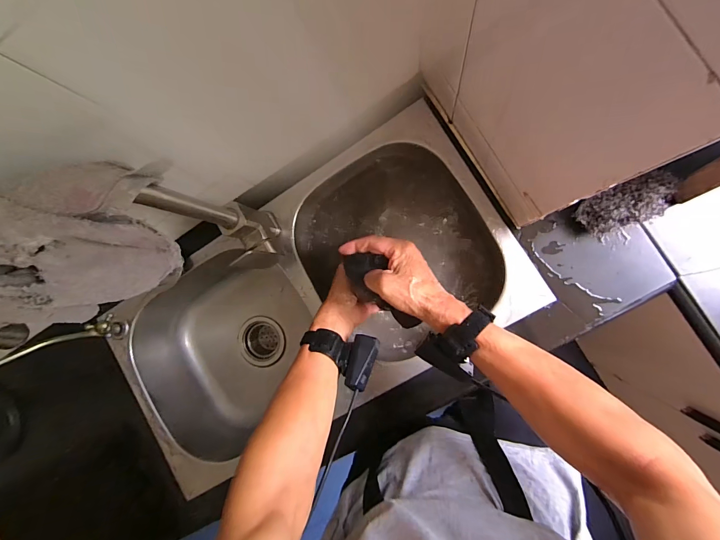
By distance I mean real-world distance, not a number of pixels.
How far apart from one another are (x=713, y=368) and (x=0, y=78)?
3.157ft

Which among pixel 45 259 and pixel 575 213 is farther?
pixel 575 213

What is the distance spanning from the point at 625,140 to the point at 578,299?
0.228 metres

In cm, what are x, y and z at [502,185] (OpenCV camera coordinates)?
(22.2, -13.1, 53.1)

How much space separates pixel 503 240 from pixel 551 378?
0.845 feet

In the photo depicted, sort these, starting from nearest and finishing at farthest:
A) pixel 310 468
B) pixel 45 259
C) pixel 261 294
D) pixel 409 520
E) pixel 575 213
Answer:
1. pixel 45 259
2. pixel 409 520
3. pixel 310 468
4. pixel 575 213
5. pixel 261 294

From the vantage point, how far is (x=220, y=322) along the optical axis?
2.648 ft

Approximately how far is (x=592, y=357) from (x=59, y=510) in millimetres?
1501

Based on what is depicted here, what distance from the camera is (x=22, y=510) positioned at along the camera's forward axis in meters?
0.780

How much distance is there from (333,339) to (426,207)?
288 mm

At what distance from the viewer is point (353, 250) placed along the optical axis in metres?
0.444

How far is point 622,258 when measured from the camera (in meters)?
0.507

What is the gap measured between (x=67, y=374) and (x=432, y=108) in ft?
3.260

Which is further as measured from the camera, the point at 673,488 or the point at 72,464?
the point at 72,464

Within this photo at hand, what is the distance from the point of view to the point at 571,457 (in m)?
0.317

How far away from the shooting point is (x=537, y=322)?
0.515 meters

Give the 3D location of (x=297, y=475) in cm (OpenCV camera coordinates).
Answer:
(-6.5, 21.2, 35.2)

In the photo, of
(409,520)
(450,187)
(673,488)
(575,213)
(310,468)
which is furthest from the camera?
(450,187)

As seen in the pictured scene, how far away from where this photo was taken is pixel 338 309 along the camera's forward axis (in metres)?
0.490

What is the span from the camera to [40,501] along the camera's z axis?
0.802 meters

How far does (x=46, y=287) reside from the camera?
0.975ft

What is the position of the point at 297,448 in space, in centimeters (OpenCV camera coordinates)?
(-6.7, 19.2, 36.6)

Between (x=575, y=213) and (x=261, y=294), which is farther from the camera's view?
(x=261, y=294)
